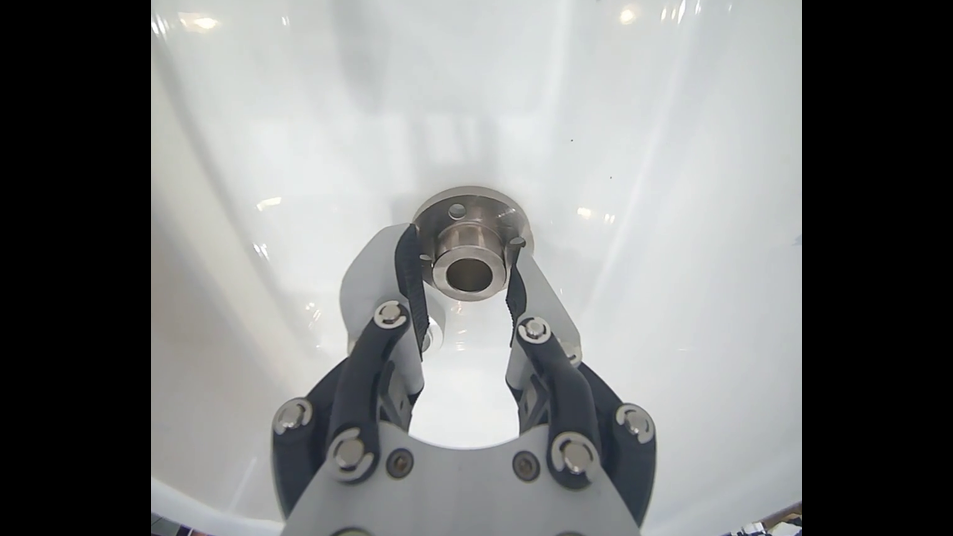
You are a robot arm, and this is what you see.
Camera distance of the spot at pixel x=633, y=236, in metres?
0.139 metres
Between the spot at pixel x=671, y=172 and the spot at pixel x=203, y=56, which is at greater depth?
the spot at pixel x=671, y=172
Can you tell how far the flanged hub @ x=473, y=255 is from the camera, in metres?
0.119 metres
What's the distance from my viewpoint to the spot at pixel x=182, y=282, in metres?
0.134 metres
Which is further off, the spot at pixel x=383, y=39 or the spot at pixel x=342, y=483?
the spot at pixel x=383, y=39
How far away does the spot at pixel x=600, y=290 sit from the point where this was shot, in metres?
0.162 metres
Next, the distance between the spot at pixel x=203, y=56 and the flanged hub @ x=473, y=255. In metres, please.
0.117 metres
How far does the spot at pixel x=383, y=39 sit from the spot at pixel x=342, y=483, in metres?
0.118 metres
